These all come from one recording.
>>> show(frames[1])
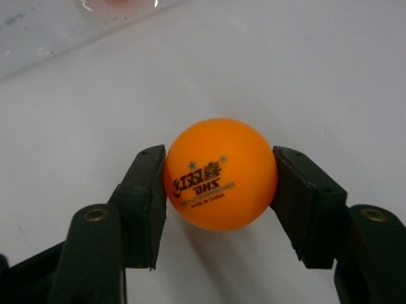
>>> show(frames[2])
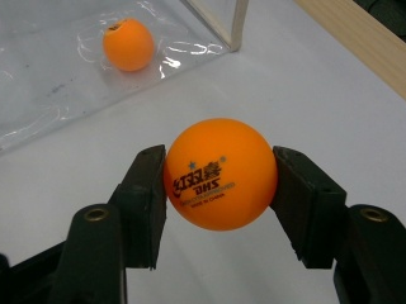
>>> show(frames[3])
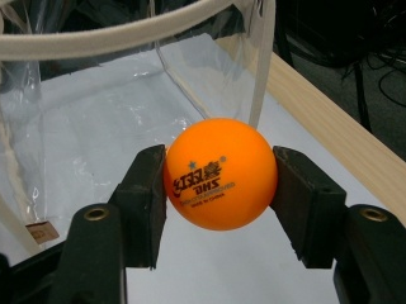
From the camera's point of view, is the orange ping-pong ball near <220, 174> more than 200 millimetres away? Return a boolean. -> false
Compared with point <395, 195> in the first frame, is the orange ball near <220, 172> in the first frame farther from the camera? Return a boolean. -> false
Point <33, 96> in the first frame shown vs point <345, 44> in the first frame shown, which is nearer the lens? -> point <33, 96> in the first frame shown
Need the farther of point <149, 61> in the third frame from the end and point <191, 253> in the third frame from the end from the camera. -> point <149, 61> in the third frame from the end
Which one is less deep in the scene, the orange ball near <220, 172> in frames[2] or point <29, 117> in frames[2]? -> orange ball near <220, 172> in frames[2]
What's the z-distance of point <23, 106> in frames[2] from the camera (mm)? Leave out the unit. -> 210
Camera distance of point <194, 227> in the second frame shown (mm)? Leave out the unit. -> 185
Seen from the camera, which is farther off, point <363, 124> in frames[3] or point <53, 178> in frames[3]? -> point <363, 124> in frames[3]
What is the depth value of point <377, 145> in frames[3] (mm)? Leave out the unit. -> 392
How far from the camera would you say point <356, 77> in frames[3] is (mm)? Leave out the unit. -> 1444
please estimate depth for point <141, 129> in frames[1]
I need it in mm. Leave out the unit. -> 142
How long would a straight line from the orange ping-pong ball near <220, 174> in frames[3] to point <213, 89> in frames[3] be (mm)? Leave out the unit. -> 356
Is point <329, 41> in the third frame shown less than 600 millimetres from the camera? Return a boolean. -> false
